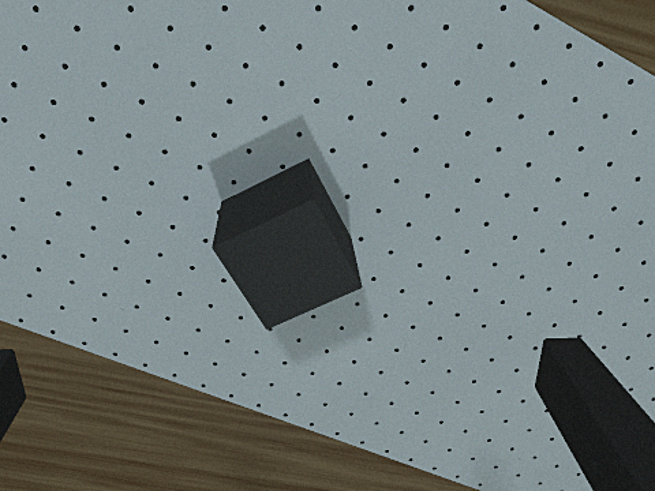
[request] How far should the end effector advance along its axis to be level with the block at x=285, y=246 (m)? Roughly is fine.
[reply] Approx. 0.09 meters.
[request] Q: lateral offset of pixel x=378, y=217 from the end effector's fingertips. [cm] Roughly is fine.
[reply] Right 4 centimeters.
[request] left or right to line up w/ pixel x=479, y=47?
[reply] Right.
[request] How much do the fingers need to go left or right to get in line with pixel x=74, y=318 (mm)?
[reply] Left 90 millimeters.
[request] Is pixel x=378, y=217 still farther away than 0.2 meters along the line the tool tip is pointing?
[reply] No.
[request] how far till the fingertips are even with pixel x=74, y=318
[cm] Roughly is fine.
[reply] Approx. 13 centimeters.
